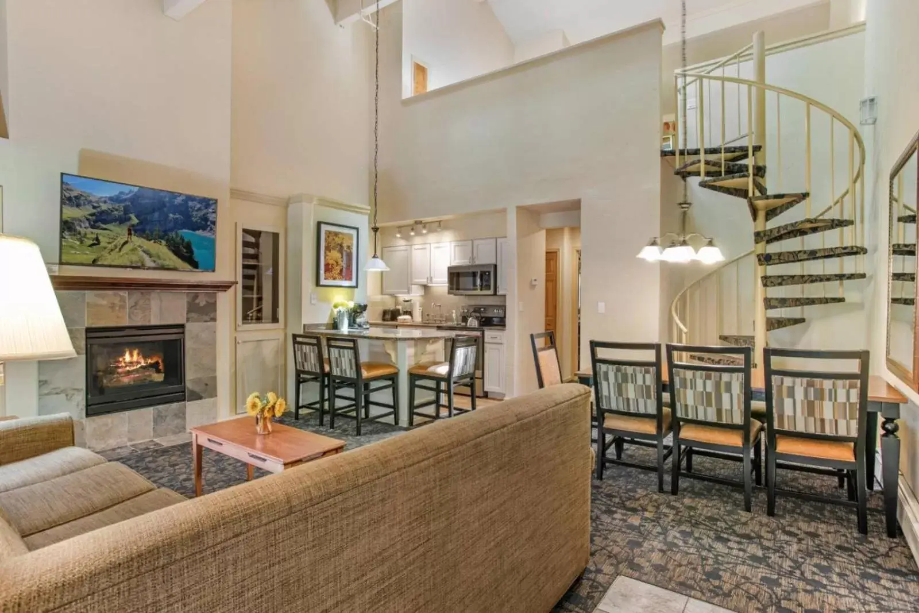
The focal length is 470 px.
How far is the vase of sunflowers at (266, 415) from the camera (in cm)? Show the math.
Opposite edges: (267, 392), (267, 434)
Physical span ≈ 25.1 cm
Span in the image = 434 - 392 = 42 px
Depth = focal length · physical span / span in the image = 470 · 25.1 / 42 = 280.9 cm
